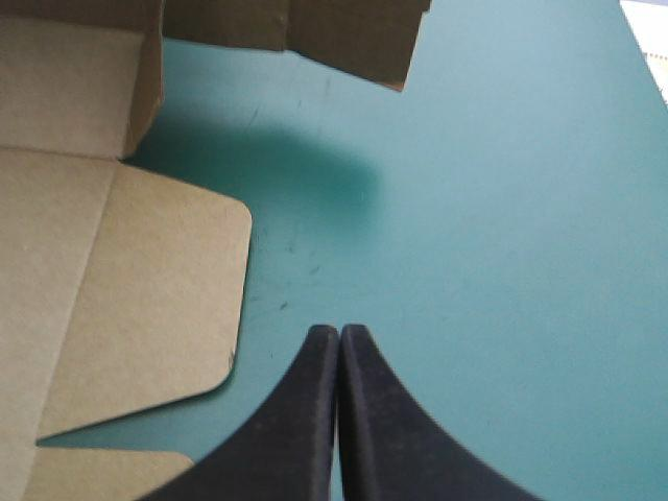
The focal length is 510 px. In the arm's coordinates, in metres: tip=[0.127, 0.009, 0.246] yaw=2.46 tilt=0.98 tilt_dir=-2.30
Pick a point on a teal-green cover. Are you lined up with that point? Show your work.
Teal-green cover: at (501, 209)
Spot straight below the gripper: (307, 479)
Gap right in the image ≈ 0.130 m
Gap up in the image ≈ 0.180 m
Image right, in the arm's axes = (cos(yaw), sin(yaw)) = (cos(2.46), sin(2.46)) = (-0.777, 0.630)
Image up, in the arm's axes = (-sin(yaw), cos(yaw)) = (-0.630, -0.777)
Move = gap right × image right + gap up × image up = 0.130 × (-0.777, 0.630) + 0.180 × (-0.630, -0.777) = (-0.214, -0.058) m
Target = tip + move = (0.127, 0.009) + (-0.214, -0.058) = (-0.087, -0.049) m
Length of the move = √((-0.214)² + (-0.058)²) = 0.222 m
Lined up (within 0.02 m)? 0.222 ≥ 0.02, so no
